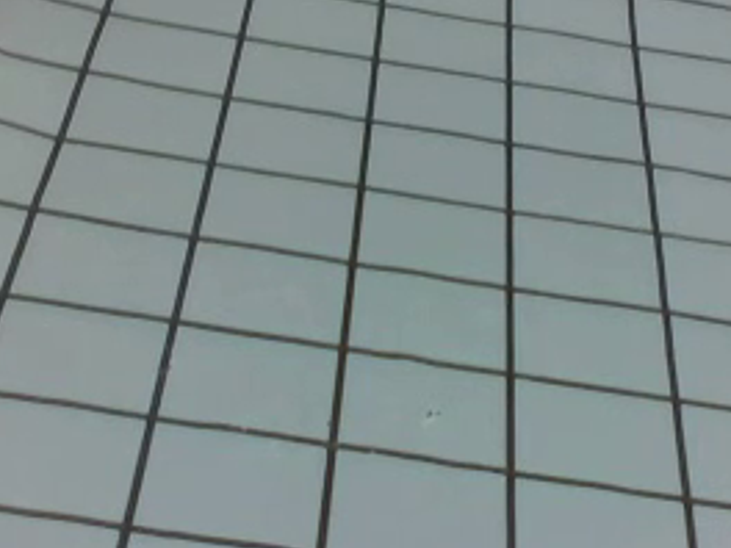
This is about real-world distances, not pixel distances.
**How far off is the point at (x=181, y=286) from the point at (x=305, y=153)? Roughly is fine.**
Roughly 9 centimeters.

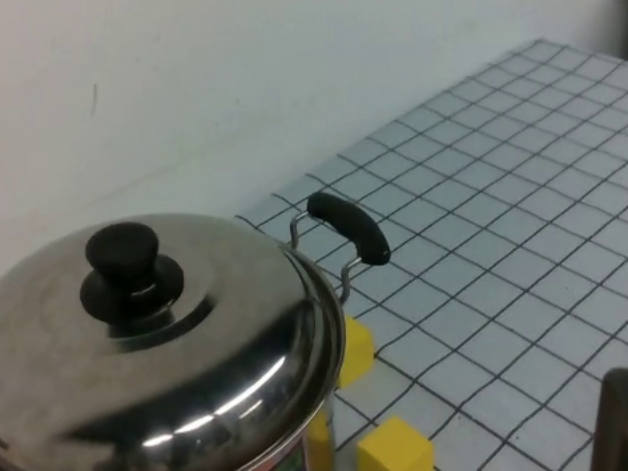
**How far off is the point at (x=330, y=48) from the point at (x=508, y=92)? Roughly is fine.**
Roughly 34 centimeters.

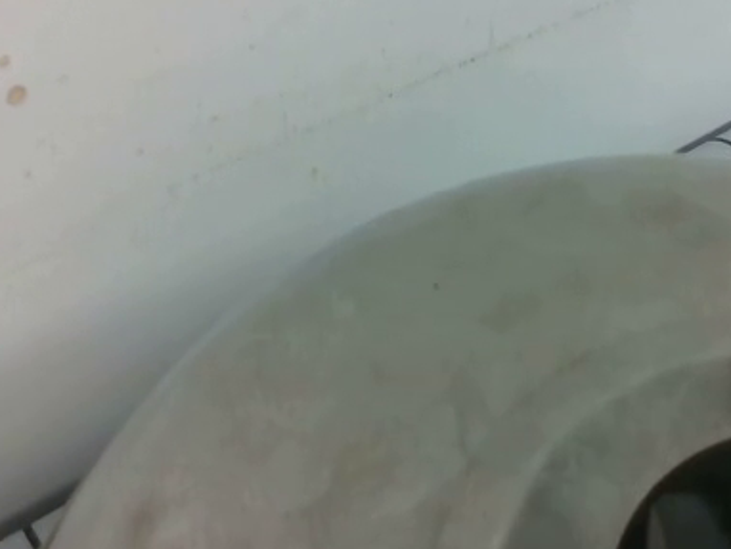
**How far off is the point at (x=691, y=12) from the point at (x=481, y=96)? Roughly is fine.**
Roughly 10 centimeters.

